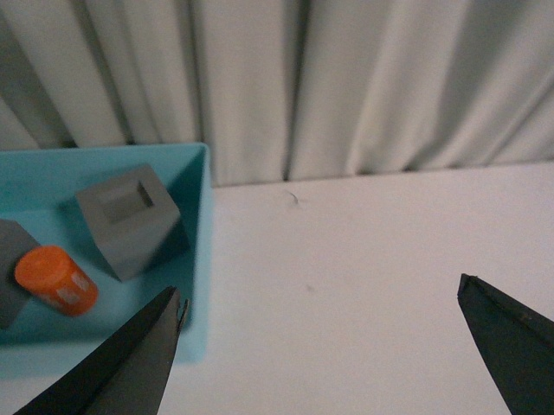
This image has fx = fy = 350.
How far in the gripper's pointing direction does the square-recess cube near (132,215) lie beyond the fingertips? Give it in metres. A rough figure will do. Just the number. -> 0.24
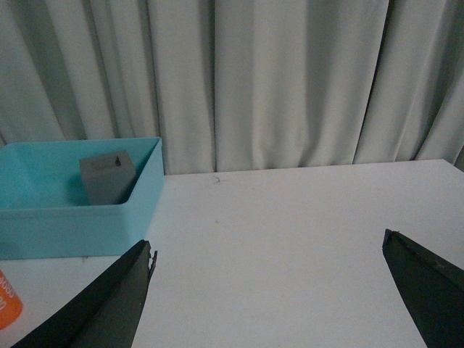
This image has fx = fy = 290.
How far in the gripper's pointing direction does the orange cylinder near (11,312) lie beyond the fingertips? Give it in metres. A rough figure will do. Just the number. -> 0.15
